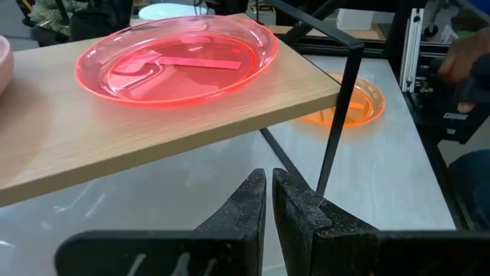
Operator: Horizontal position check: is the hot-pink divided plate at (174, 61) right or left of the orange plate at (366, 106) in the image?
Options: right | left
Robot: left
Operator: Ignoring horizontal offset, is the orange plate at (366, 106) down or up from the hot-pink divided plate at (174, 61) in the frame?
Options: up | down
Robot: down
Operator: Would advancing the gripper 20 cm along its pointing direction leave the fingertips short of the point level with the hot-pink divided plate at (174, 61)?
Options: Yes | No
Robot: No
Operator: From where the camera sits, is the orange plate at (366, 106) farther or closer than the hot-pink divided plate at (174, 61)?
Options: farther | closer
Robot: farther
